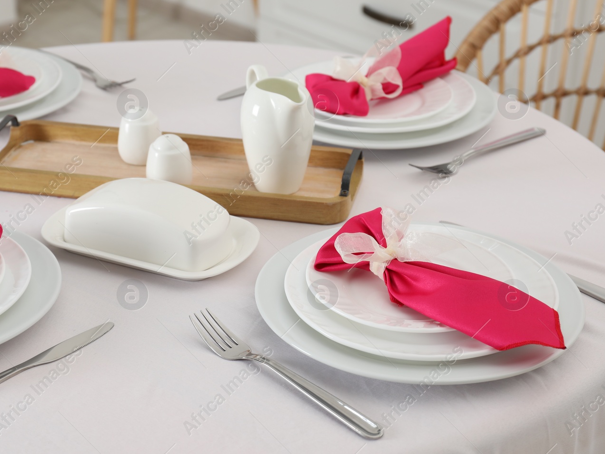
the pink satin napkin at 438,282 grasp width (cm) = 8
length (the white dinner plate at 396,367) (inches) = 10
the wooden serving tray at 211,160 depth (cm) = 119
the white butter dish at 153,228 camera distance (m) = 0.96
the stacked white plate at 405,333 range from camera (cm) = 86
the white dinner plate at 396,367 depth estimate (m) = 0.84
